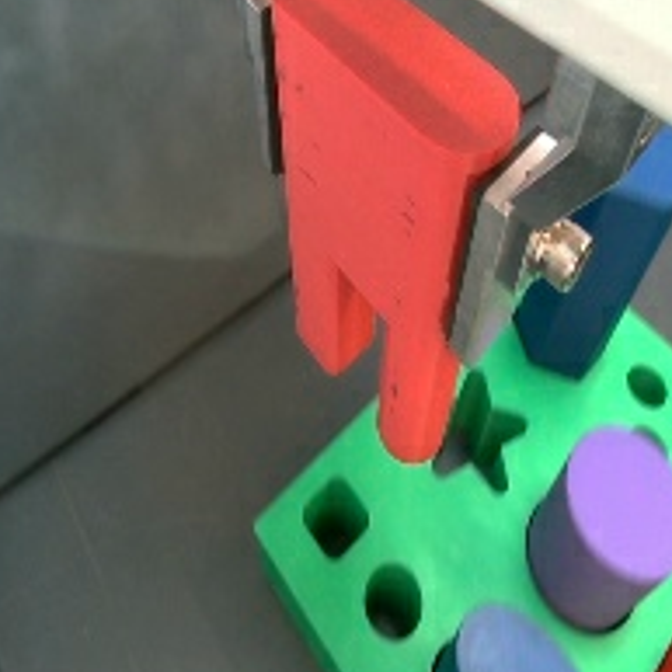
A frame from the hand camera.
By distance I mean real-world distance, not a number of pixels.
**How far is the spot at pixel <304, 85> to the spot at pixel <280, 506>? Tell me briefly.**
Around 167 millimetres, point to point.

**Which is the more faraway one, the spot at pixel <405, 579> or the spot at pixel <628, 548>? Tell me briefly.**
It would be the spot at pixel <405, 579>.

**The spot at pixel <304, 85> or the spot at pixel <332, 478>, which one's closer? Tell me briefly.**
The spot at pixel <304, 85> is in front.

**How do the spot at pixel <109, 346> and the spot at pixel <280, 506> compare, which is closer to the camera? Tell me briefly.**
Closer: the spot at pixel <280, 506>

**What's the depth of the spot at pixel <628, 398> in this frame? Tell me briefly.**
Estimated at 295 millimetres.

**If you stretched a string from the spot at pixel <109, 346> straight to the spot at pixel <628, 548>, how long would it be? Tell me briefly.**
287 millimetres or so.

**Distance from the spot at pixel <332, 478> to the spot at pixel <628, 398>? Tell me briefly.**
About 165 millimetres, straight-line.

